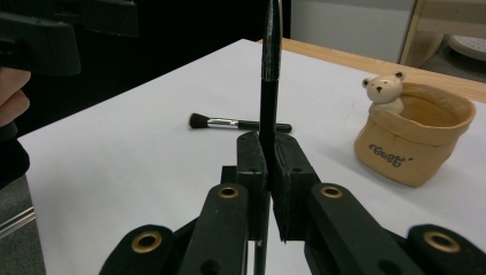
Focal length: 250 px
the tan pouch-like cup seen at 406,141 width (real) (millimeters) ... 69
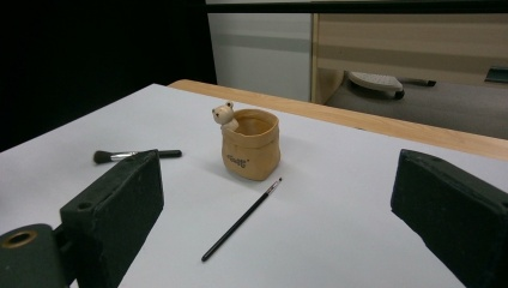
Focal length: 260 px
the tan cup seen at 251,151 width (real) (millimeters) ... 74
